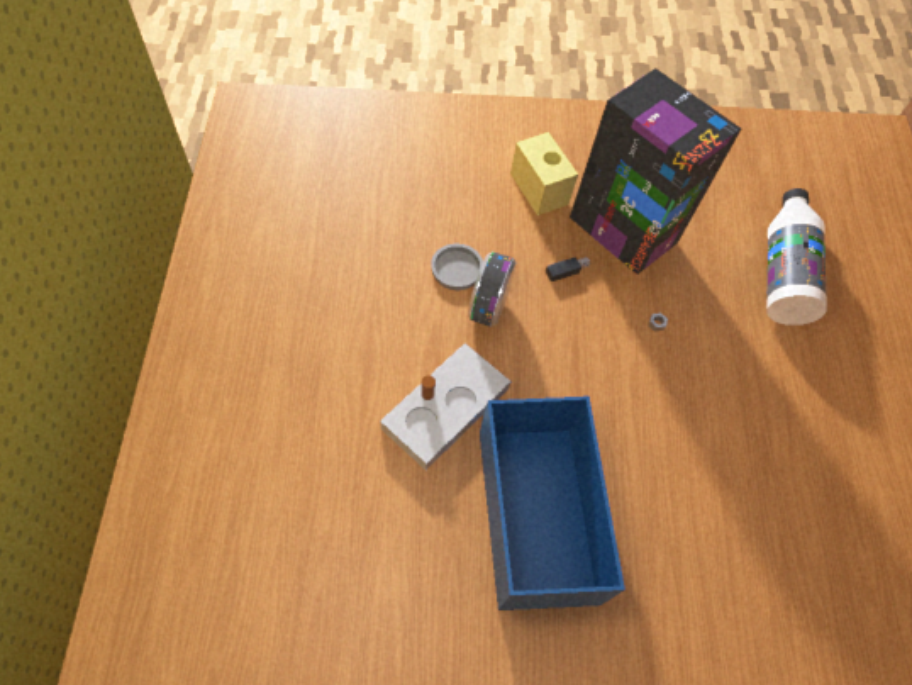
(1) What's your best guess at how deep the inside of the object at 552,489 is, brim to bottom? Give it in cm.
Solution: Around 8 centimetres
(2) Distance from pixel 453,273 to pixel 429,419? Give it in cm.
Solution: Around 21 centimetres
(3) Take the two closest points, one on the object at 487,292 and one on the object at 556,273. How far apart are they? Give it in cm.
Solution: Around 6 centimetres
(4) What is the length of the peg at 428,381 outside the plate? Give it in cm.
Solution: Around 3 centimetres
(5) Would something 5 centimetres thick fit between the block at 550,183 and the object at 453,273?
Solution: Yes
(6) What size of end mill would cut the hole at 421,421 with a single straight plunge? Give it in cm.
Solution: Around 4 centimetres
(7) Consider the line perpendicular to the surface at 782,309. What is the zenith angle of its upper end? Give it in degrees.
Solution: Around 90 deg
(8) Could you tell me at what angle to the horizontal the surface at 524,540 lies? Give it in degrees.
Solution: Around 0 deg
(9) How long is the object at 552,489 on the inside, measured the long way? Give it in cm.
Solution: Around 19 centimetres
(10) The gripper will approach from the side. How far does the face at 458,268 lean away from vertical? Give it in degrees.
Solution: Around 90 deg
